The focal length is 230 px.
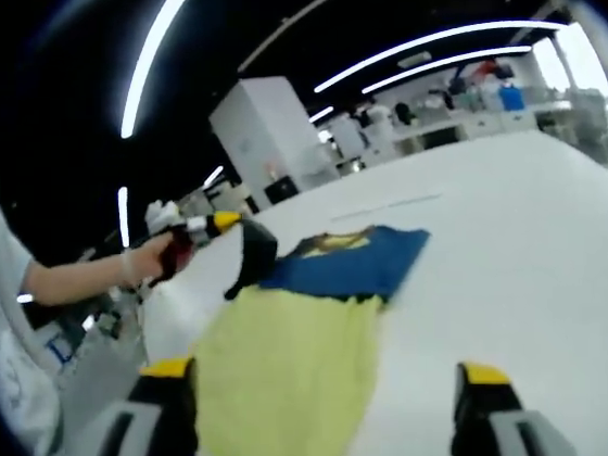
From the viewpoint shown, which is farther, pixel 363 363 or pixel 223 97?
pixel 223 97

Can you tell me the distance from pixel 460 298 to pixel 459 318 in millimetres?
27

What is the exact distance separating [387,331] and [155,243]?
1.307 ft

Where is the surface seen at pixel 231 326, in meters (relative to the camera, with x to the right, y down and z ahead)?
(-0.130, 0.168, 0.358)

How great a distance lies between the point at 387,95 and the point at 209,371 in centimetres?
761.5

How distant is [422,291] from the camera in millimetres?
219

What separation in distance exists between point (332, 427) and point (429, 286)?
0.179m

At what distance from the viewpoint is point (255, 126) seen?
9.667ft

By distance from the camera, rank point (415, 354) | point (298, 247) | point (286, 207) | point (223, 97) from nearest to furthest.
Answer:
point (415, 354) < point (298, 247) < point (286, 207) < point (223, 97)

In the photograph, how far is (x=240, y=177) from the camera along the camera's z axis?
3.599m

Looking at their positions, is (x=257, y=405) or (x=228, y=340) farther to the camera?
(x=228, y=340)

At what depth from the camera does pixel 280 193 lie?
301.0 cm

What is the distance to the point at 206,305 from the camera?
535mm

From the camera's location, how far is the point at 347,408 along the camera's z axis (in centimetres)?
13.5

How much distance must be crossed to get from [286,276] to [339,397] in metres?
0.285

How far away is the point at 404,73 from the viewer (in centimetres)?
488.9

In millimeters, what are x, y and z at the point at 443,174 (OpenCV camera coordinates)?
(375, -160, 527)

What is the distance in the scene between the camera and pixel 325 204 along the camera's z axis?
2.771 feet

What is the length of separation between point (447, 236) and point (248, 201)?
3875 mm

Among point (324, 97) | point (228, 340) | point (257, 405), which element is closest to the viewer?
point (257, 405)

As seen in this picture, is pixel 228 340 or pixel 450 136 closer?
pixel 228 340

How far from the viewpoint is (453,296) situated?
0.186 metres

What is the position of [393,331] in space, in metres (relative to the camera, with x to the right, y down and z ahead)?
(0.087, 0.100, 0.192)
